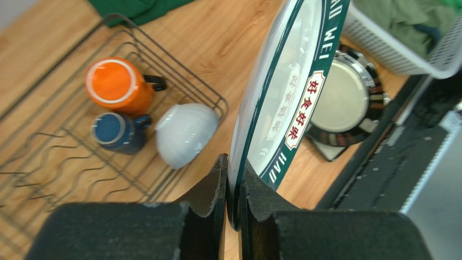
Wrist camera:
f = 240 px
1. If you pull the orange mug located at (121, 89) toward the centre of the photo, on which side of it are you, left or right?
Right
2. Which side of the image, left or right, is nearer to the dark blue mug located at (117, 132)?
Left
